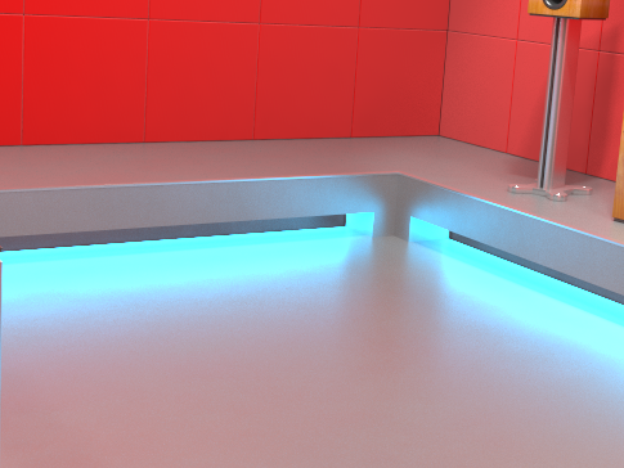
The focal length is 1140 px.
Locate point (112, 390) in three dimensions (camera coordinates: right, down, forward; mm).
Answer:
(-463, 363, 2699)

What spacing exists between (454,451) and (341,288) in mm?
1240

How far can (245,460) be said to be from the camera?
2361 mm

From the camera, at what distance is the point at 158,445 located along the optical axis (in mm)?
2413

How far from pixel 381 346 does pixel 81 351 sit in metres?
0.79

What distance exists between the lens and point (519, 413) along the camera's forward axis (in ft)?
8.85

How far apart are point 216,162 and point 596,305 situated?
5.01 ft

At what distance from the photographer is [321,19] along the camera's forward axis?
495 cm

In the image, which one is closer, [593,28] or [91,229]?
[91,229]

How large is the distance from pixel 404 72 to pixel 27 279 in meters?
2.31

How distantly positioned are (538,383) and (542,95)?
7.06 ft

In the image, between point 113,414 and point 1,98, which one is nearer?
point 113,414

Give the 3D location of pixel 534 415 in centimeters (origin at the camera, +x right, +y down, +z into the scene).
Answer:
(52, 43, 269)

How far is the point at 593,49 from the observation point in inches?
177

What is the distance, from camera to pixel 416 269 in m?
3.94

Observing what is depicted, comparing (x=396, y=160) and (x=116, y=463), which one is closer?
(x=116, y=463)

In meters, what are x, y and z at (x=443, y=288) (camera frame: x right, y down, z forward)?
(0.43, 0.18, 3.72)

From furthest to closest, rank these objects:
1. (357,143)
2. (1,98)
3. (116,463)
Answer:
1. (357,143)
2. (1,98)
3. (116,463)

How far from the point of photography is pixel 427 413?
2667 millimetres

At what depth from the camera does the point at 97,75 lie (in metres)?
4.50

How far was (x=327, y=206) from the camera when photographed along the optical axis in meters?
4.23

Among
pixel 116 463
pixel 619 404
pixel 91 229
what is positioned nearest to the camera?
pixel 116 463

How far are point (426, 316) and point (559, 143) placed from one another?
1026 mm
